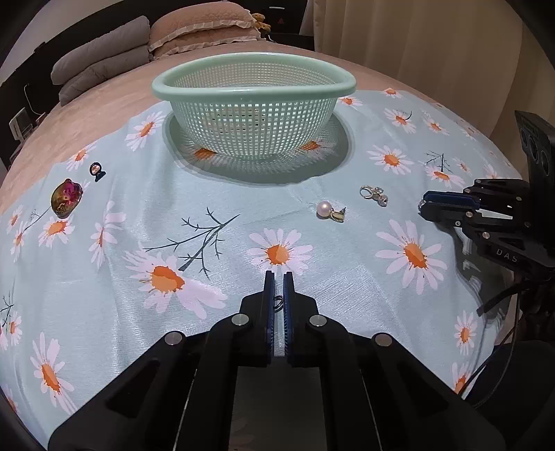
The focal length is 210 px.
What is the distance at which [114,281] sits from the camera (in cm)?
10.1

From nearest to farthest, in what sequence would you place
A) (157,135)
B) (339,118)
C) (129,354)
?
1. (129,354)
2. (157,135)
3. (339,118)

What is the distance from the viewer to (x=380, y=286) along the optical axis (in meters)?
0.120

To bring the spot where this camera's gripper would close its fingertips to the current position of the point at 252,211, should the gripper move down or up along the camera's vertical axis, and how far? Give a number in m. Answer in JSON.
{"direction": "up", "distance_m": 0.045}

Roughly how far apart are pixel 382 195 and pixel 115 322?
0.225 metres

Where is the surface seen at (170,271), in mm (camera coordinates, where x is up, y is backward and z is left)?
(-29, -119, 66)

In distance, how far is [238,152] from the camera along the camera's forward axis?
18.0cm

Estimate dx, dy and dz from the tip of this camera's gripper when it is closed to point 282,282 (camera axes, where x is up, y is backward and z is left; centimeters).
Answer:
(0.2, 0.8, -0.3)

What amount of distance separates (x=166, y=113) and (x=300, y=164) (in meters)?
0.175

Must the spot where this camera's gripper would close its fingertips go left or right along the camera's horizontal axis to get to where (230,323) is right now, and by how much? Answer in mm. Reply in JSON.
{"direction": "left", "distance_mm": 18}

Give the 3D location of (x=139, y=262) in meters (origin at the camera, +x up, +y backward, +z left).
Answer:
(-0.024, -0.115, 0.088)

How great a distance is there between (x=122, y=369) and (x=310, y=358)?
106 mm

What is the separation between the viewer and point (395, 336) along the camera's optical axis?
0.334ft

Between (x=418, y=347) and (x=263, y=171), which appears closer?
(x=418, y=347)

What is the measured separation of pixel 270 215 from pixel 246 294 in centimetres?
6.2

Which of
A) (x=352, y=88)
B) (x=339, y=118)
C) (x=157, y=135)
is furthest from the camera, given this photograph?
(x=339, y=118)

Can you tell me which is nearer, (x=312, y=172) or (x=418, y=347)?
(x=418, y=347)

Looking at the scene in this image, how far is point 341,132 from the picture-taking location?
236 mm

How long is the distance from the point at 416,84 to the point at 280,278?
1302mm

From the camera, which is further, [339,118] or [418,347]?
[339,118]

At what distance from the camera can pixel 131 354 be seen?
0.082m

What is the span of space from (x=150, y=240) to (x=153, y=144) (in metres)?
0.115

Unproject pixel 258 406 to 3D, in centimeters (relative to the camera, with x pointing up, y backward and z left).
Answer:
(-9.1, -7.9, 0.9)

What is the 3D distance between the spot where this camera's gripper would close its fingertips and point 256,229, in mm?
38

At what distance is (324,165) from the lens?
0.196 m

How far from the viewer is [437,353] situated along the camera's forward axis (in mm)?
98

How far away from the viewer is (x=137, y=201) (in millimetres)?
145
